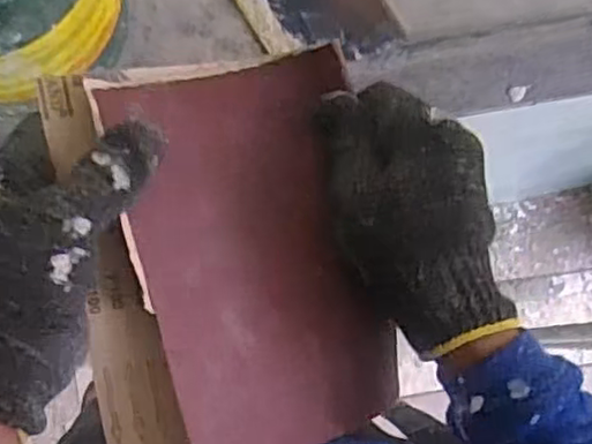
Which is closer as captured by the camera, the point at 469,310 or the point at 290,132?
the point at 469,310

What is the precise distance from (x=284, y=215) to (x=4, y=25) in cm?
18.4

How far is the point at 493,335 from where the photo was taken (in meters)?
0.367

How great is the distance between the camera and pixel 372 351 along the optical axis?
0.418 metres

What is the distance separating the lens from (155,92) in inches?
15.04

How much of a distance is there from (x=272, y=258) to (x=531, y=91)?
560mm

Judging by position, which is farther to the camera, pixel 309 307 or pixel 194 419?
pixel 309 307

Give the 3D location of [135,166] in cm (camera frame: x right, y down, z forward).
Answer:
(-7.0, -2.4, 33.4)

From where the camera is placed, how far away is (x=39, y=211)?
30.4 cm

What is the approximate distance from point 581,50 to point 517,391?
609mm

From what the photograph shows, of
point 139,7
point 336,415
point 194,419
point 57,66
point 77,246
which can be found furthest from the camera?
point 139,7

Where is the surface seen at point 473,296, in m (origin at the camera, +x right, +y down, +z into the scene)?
(0.084, 0.036, 0.368)

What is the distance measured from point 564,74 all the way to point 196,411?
2.158 feet

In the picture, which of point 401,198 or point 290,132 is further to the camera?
point 290,132

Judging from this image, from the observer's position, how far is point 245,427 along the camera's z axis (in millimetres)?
372

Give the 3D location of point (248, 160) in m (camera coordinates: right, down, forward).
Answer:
(-0.025, -0.031, 0.398)

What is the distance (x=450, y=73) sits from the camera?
2.786ft

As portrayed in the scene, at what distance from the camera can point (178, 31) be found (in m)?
0.583

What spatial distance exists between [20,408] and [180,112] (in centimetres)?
16.4

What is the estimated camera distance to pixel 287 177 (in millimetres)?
405

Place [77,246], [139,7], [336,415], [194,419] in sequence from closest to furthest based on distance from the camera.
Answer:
1. [77,246]
2. [194,419]
3. [336,415]
4. [139,7]

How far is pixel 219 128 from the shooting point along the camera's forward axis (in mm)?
394
